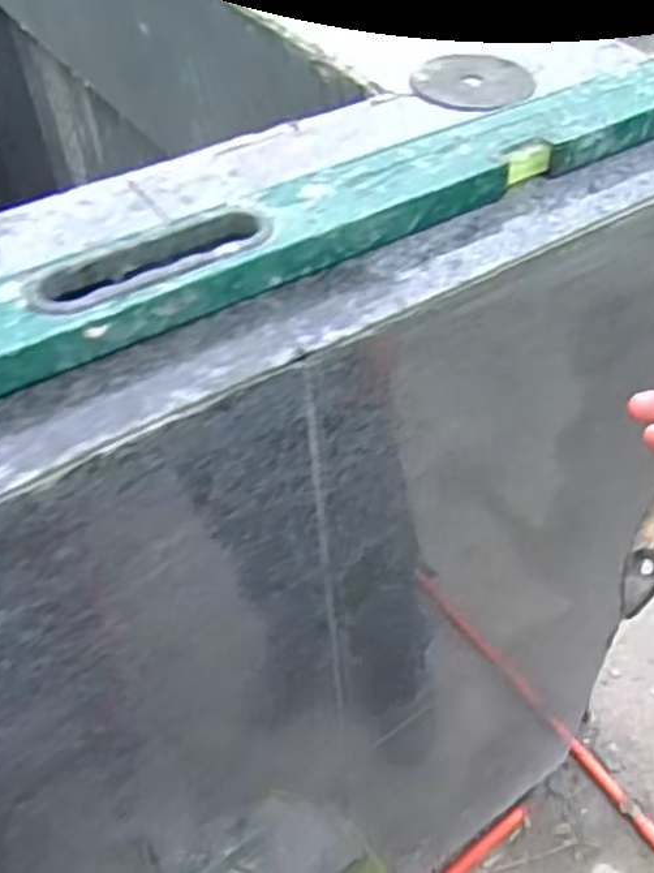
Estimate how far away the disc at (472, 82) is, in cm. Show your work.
Opposite edges: (409, 82), (535, 82)
True size ~ 9.3 cm
Size in the image = 535 - 409 = 126 px
Focal length ~ 820 px
Depth = focal length * true size / size in the image = 820 * 9.3 / 126 = 60.5 cm
